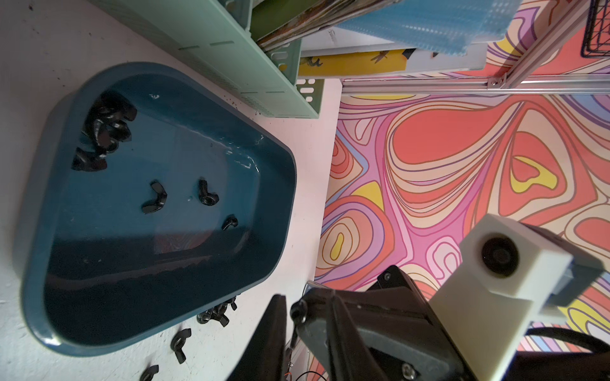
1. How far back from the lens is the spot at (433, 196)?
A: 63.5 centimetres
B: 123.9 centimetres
A
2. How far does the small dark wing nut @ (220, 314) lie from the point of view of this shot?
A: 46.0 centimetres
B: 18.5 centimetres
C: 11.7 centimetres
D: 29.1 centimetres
D
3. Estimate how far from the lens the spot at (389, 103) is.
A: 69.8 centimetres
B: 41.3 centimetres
A
